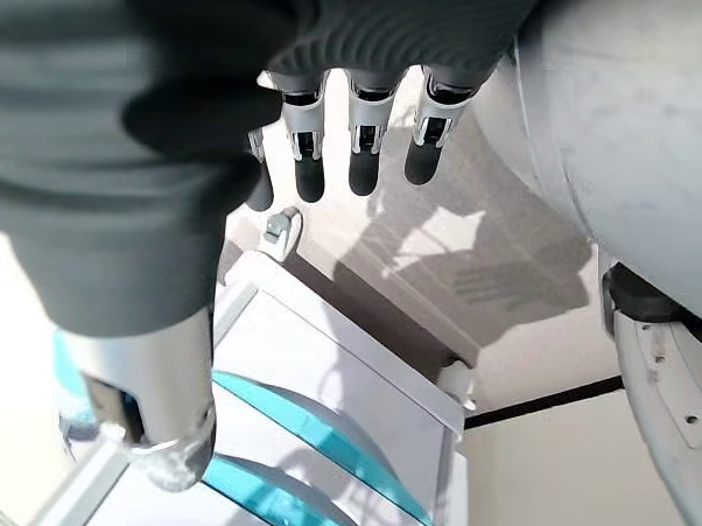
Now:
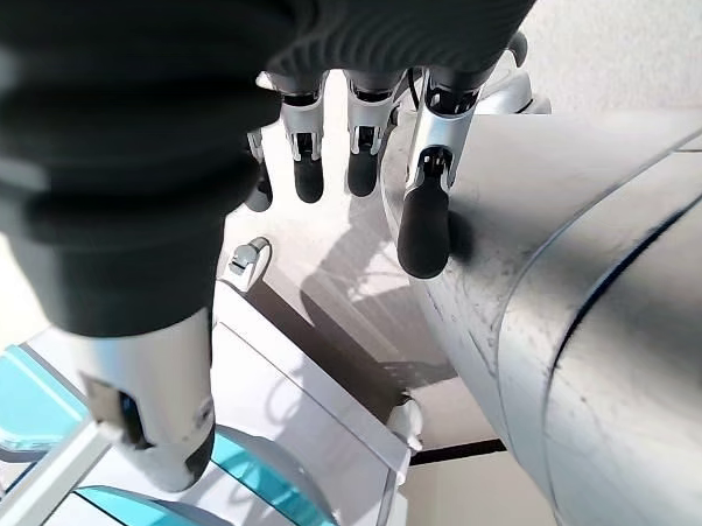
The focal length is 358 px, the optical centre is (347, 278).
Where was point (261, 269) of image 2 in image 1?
[295, 239]
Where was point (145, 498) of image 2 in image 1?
[215, 460]
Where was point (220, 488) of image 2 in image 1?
[284, 449]
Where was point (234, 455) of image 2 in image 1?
[293, 418]
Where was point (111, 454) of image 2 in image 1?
hidden
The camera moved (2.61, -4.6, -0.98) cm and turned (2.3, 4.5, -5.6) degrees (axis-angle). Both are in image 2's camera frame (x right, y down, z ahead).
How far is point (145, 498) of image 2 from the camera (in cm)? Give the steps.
Same point in image 1: (215, 460)
Lens distortion: small
With the camera's turn undone = (215, 460) rotated by (-2.3, -4.5, 5.6) degrees = (160, 469)
Parallax in y = 469 - 498 = -29 px
Pixels from centre = 469 - 278 = 191 px
Depth = (focal length · move down - pixels from centre · move ahead) / parallax = (358 · (-4.6) - 191 · (-0.98)) / (-29) = (-1646.8 - (-187.18)) / (-29) = -1459.62 / (-29) = 50.3 cm
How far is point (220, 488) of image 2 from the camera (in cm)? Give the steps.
Same point in image 1: (284, 449)
Lens distortion: small
With the camera's turn undone = (284, 449) rotated by (-2.3, -4.5, 5.6) degrees = (235, 462)
Parallax in y = 462 - 488 = -26 px
Pixels from centre = 462 - 278 = 184 px
Depth = (focal length · move down - pixels from centre · move ahead) / parallax = (358 · (-4.6) - 184 · (-0.98)) / (-26) = (-1646.8 - (-180.32)) / (-26) = -1466.48 / (-26) = 56.4 cm
